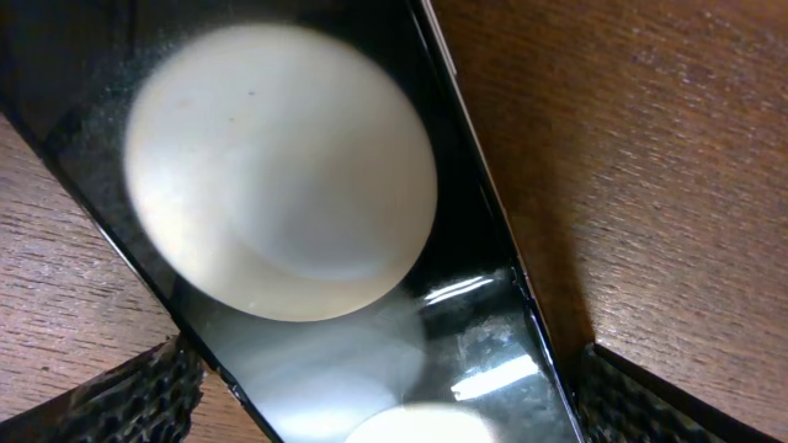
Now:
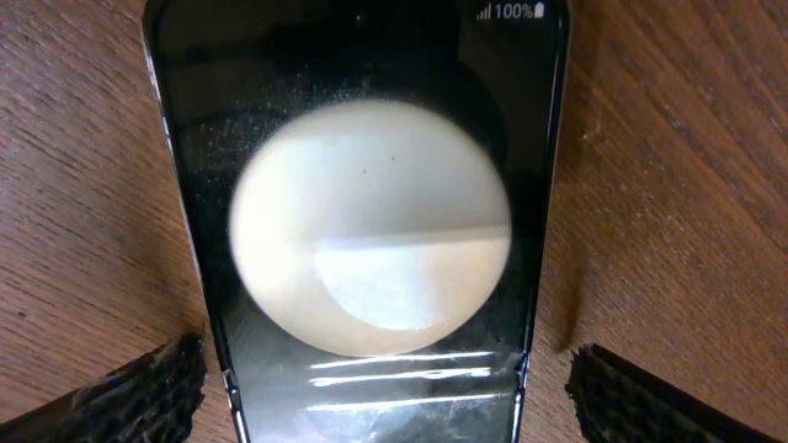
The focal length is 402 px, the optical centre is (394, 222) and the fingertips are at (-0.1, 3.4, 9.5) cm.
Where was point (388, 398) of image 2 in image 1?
[386, 353]
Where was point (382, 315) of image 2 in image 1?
[332, 265]
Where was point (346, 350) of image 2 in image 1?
[316, 314]
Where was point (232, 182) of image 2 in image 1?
[120, 182]
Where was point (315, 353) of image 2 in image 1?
[287, 327]
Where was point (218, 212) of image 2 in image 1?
[125, 216]
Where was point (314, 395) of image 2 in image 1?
[310, 370]
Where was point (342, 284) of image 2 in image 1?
[273, 245]
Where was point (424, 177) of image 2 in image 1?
[295, 99]
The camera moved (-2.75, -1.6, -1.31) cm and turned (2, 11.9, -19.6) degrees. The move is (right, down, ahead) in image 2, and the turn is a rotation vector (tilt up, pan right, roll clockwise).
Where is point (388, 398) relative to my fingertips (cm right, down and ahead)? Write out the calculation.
Match in image 1: (386, 353)
Lens distortion: small
Without the rotation = (386, 353) rotated by (-2, -11.9, 19.6) degrees = (253, 348)
Shift in x = 253 - 388 = -135 px
Pixels from centre = 253 - 394 = -141 px
Depth = (focal length · move right - pixels from centre · move ahead) / shift = (402 · (-2.75) - (-141) · (-1.31)) / (-135) = (-1105.5 - 184.71) / (-135) = -1290.21 / (-135) = 9.6 cm
Right of the camera = (x - centre x) · depth / focal length = (388 - 394) · 9.6 / 402 = -0.1 cm
Down from the camera = (y - centre y) · depth / focal length = (398 - 222) · 9.6 / 402 = 4.2 cm
Offset = (right, down, depth) - fingertips = (-0.1, 4.2, 9.6) - (-0.1, 3.4, 9.5) = (0.0, 0.8, 0.1) cm
Between the fingers? yes
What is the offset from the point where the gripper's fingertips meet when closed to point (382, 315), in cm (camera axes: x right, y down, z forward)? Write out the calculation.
Match in image 1: (332, 265)
Lens distortion: small
Without the rotation = (332, 265) rotated by (-2, -11.9, 19.6) degrees = (229, 242)
Shift in x = 229 - 382 = -153 px
Pixels from centre = 229 - 394 = -165 px
Depth = (focal length · move right - pixels from centre · move ahead) / shift = (402 · (-2.75) - (-165) · (-1.31)) / (-153) = (-1105.5 - 216.15) / (-153) = -1321.65 / (-153) = 8.6 cm
Right of the camera = (x - centre x) · depth / focal length = (382 - 394) · 8.6 / 402 = -0.3 cm
Down from the camera = (y - centre y) · depth / focal length = (315 - 222) · 8.6 / 402 = 2.0 cm
Offset = (right, down, depth) - fingertips = (-0.3, 2.0, 8.6) - (-0.1, 3.4, 9.5) = (-0.2, -1.4, -0.9) cm
Between the fingers? maybe
